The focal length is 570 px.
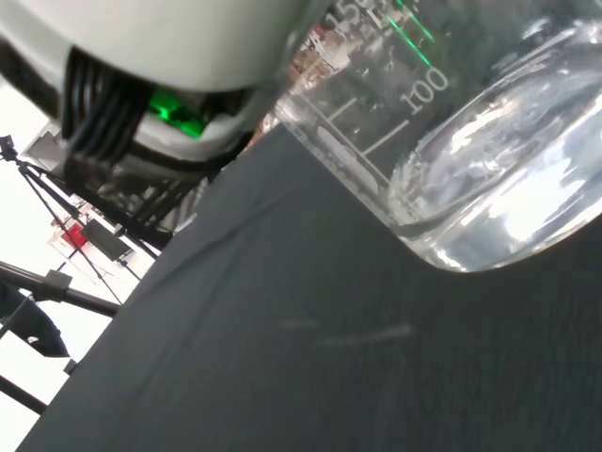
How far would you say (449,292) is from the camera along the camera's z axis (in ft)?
0.79

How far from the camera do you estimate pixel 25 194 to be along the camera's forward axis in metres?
4.51

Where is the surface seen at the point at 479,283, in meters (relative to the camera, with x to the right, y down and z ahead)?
(0.070, 0.023, 0.229)

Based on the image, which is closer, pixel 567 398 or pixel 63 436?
pixel 567 398

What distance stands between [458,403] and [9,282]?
0.63 metres

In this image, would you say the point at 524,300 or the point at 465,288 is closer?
the point at 524,300

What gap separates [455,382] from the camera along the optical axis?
19.9 centimetres

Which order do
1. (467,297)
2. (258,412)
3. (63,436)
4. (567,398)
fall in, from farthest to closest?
(63,436)
(258,412)
(467,297)
(567,398)

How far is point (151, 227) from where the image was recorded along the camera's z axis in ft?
6.80

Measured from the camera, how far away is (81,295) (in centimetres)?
71.8

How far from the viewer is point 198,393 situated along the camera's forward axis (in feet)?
1.14

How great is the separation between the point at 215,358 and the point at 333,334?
11.4 cm

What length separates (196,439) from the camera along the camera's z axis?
1.002 feet

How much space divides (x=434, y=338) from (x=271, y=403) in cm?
9.3

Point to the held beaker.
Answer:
(471, 169)

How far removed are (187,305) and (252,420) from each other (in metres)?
0.24

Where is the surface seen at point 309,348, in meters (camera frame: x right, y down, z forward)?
(0.003, 0.061, 0.289)

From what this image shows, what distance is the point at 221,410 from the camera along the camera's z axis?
309 mm

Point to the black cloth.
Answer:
[283, 358]
